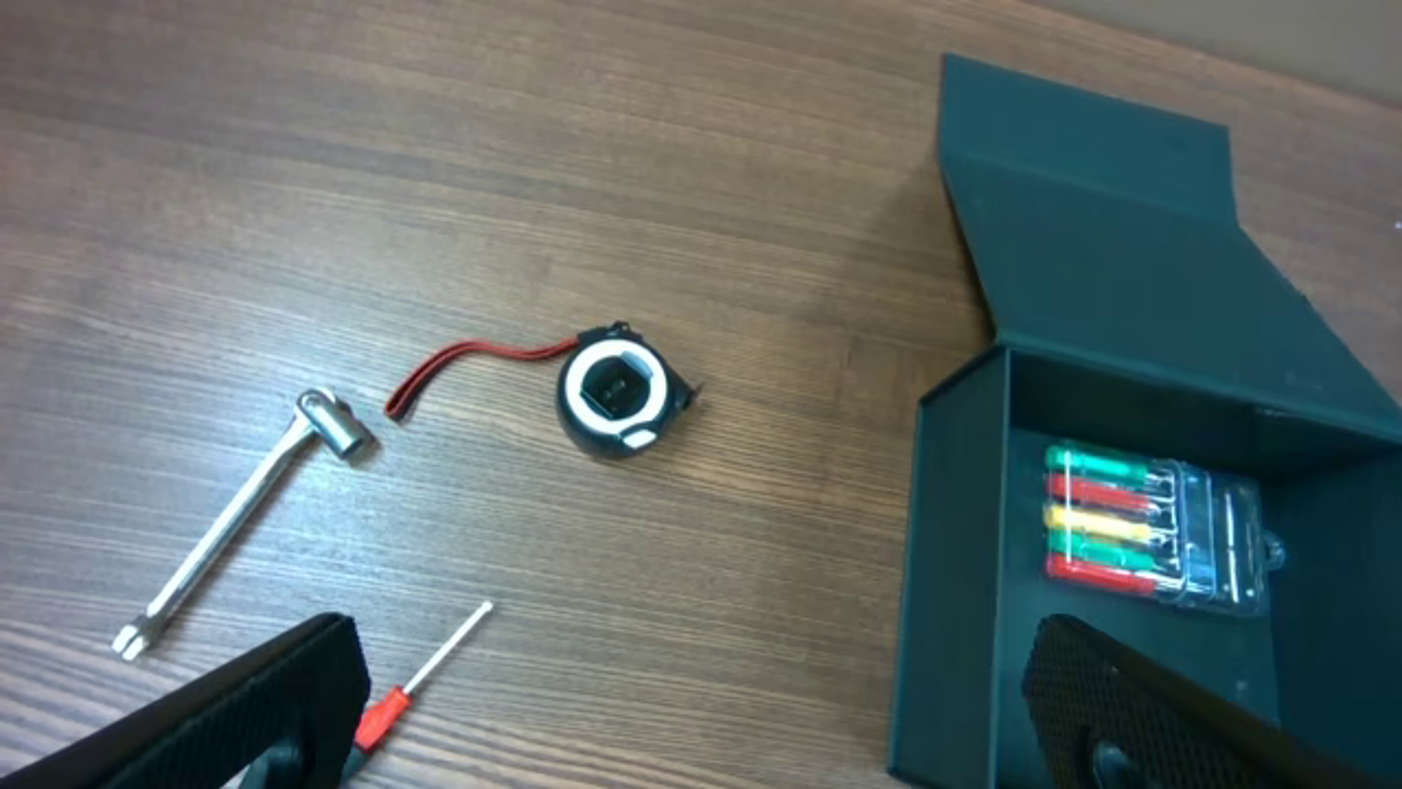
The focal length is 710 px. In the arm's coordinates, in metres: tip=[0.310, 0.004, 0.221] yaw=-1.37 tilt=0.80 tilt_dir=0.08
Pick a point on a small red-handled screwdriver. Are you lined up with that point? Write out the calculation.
Small red-handled screwdriver: at (382, 715)
Spot straight below the gripper: (631, 647)
Gap right in the image ≈ -0.101 m
Gap up in the image ≈ -0.028 m
Image right, in the arm's axes = (cos(yaw), sin(yaw)) = (cos(-1.37), sin(-1.37)) = (0.199, -0.980)
Image up, in the arm's axes = (-sin(yaw), cos(yaw)) = (0.980, 0.199)
Move = gap right × image right + gap up × image up = -0.101 × (0.199, -0.980) + (-0.028) × (0.980, 0.199) = (-0.048, 0.093) m
Target = tip + move = (0.310, 0.004) + (-0.048, 0.093) = (0.262, 0.097) m
Distance to move = √((-0.048)² + 0.093²) = 0.105 m
Lined up (within 0.02 m)? 0.105 ≥ 0.02, so no
